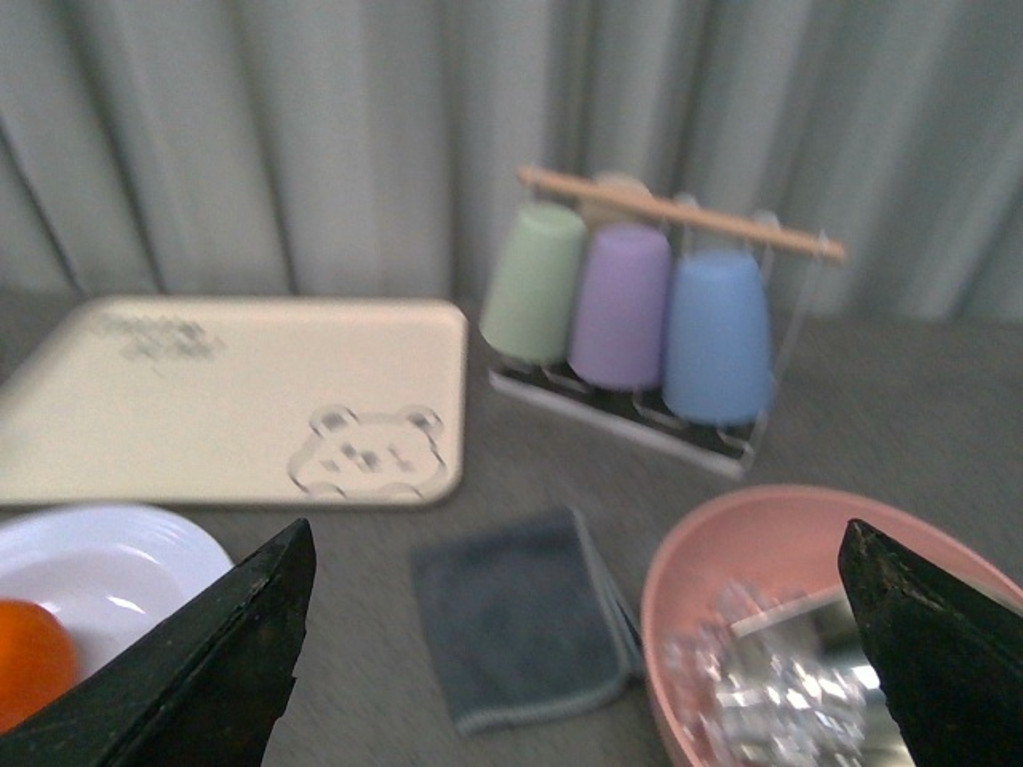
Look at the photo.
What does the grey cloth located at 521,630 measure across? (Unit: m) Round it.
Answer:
Probably around 0.12 m.
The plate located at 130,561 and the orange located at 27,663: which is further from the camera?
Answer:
The plate.
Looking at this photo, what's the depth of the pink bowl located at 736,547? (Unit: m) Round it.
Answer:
I'd say 0.36 m.
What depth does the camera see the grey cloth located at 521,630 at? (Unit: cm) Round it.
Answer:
The depth is 38 cm.
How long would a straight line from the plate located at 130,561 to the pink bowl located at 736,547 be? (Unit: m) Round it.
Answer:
About 0.37 m.
